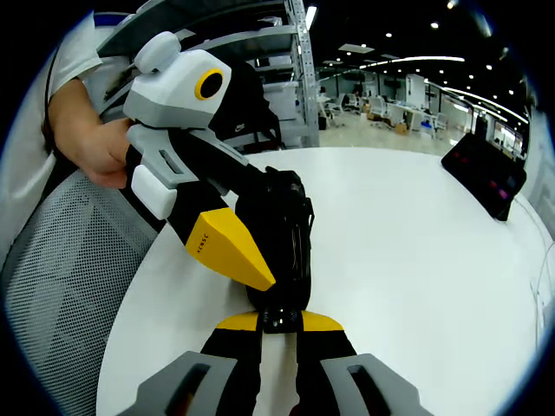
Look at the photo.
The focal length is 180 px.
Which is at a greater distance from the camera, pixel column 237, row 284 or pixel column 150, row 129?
I think pixel column 237, row 284.
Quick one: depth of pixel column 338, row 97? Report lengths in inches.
172.8 inches, roughly.
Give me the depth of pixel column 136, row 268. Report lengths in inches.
Close to 8.0 inches.
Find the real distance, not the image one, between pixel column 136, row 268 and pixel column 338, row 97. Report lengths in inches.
The distance is about 233.4 inches.
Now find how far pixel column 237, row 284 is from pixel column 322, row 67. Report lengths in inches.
Around 238.8 inches.
